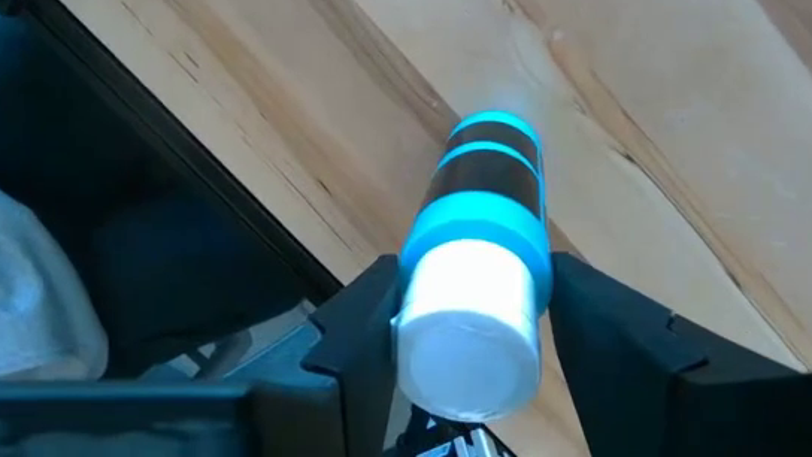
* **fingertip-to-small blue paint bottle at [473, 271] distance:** 2.1 cm
